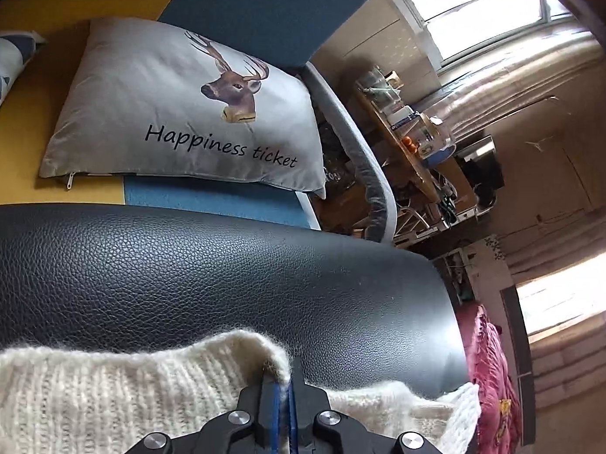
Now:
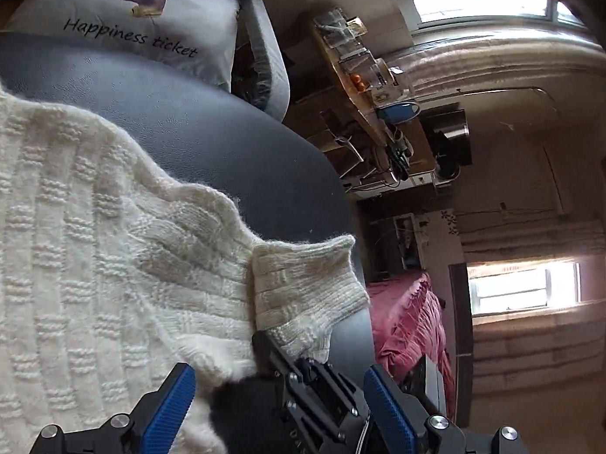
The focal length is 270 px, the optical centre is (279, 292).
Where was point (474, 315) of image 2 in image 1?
[529, 334]
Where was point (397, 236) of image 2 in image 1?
[450, 273]
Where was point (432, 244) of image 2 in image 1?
[481, 274]
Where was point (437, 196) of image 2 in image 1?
[478, 224]
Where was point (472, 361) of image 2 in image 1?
[532, 378]
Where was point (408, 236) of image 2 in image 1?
[459, 271]
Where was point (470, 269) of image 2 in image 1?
[519, 289]
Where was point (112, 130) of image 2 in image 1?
[400, 390]
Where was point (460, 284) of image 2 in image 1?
[512, 307]
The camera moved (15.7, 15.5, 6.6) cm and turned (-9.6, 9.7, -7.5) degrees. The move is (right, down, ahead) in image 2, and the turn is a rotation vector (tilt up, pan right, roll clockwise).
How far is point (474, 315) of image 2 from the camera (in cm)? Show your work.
Same point in image 1: (529, 334)
Lens distortion: too large to triangulate
Depth by eye ~ 224.9 cm
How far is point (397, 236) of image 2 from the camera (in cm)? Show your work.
Same point in image 1: (450, 273)
Lens distortion: too large to triangulate
Depth by eye ~ 233.1 cm
